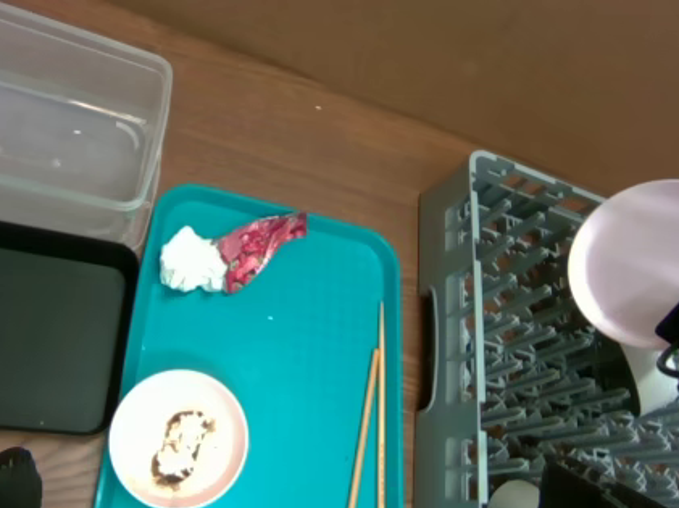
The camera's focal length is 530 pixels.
Q: The bowl at (178, 392) sideways from the fingers: how far? (Unit: mm) Answer in JSON. Positive means right.
A: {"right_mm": -106}
